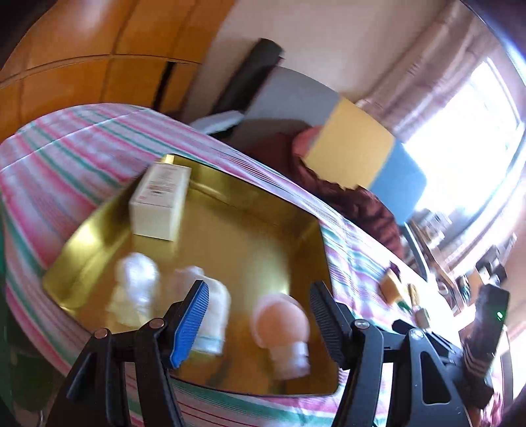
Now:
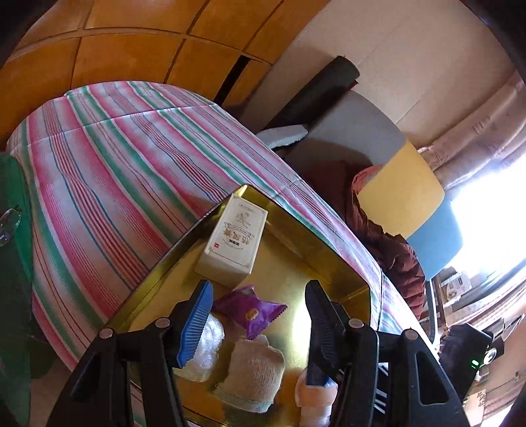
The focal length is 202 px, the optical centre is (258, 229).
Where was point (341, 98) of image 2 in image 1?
[268, 75]
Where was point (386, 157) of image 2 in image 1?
[323, 118]
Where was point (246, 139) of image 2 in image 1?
[177, 129]
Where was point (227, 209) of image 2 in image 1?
[150, 172]
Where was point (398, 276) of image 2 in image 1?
[366, 222]
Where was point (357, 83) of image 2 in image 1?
[281, 58]
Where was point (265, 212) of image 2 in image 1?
[187, 168]
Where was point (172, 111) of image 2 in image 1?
[109, 122]
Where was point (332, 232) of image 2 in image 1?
[272, 184]
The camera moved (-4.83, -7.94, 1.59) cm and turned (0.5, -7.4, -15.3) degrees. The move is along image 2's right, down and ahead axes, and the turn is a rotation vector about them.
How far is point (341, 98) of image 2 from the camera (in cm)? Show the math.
Match in image 1: (268, 75)
Lens distortion: too large to triangulate
Estimated depth ≈ 78.2 cm
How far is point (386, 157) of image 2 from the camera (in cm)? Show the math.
Match in image 1: (323, 118)
Lens distortion: too large to triangulate
Estimated depth ≈ 78.7 cm
